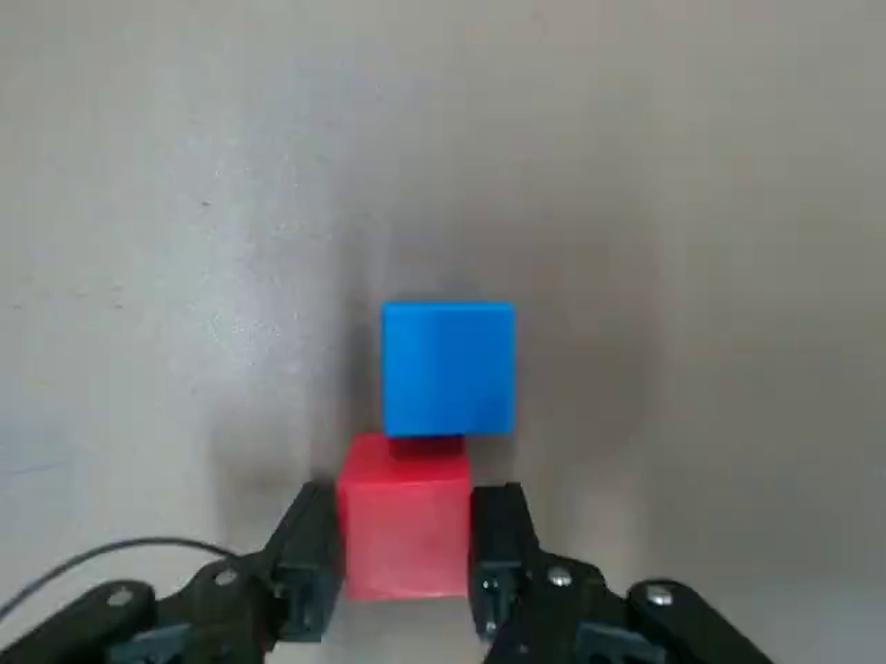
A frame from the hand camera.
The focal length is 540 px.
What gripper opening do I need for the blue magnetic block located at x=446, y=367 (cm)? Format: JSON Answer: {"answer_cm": 3.5}
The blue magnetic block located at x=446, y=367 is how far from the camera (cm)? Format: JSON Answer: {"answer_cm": 13.9}
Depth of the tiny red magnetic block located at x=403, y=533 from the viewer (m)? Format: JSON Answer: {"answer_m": 0.132}
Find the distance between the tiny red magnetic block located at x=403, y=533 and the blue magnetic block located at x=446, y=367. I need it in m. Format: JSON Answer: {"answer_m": 0.043}
